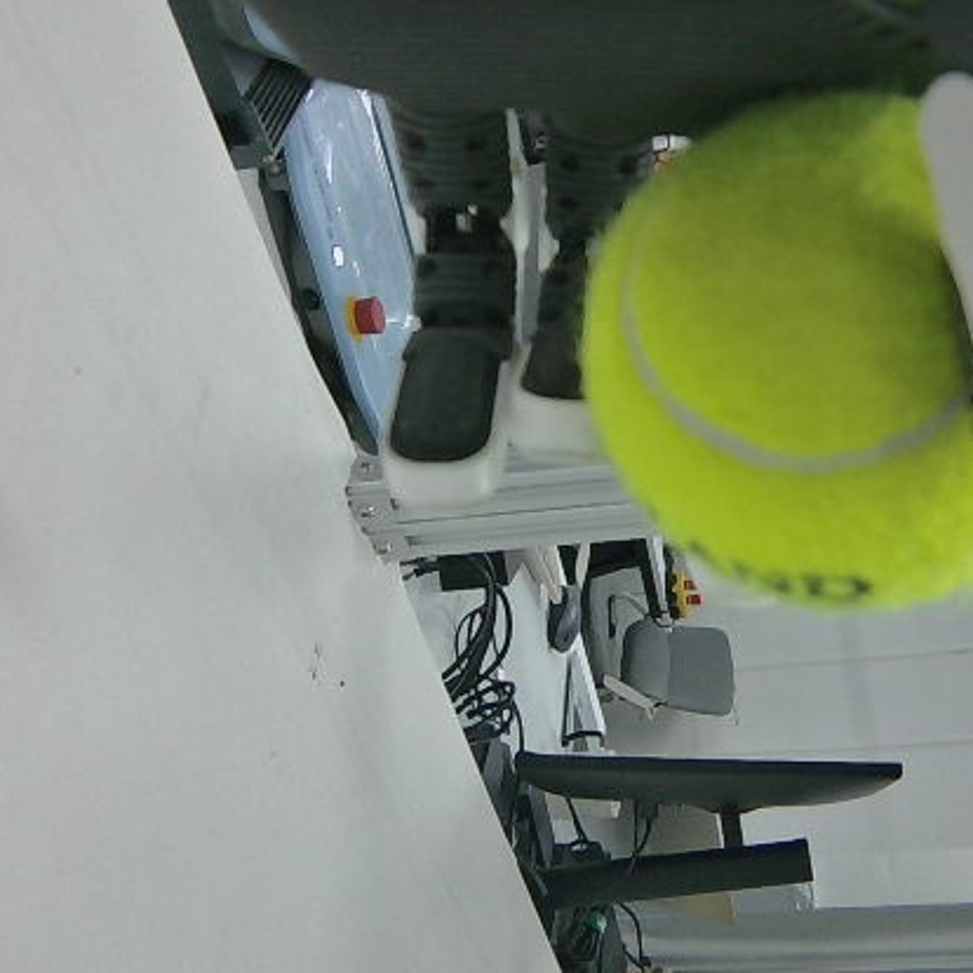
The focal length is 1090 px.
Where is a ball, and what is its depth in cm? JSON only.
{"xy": [781, 384], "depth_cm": 9.9}
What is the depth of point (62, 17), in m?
0.431
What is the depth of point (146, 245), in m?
0.475
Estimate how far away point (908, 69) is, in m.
0.096
